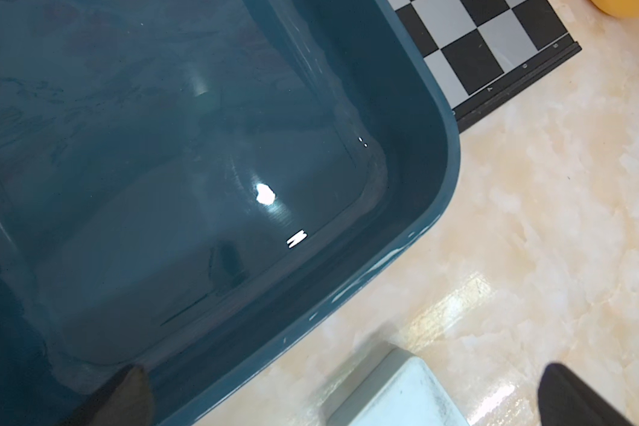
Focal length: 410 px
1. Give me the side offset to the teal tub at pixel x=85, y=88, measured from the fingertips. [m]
0.151m to the left
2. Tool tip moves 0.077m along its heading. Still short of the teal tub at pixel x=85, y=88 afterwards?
Yes
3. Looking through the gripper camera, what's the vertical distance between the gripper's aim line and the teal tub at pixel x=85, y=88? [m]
0.016m up
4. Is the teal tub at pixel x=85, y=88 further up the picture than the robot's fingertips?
Yes
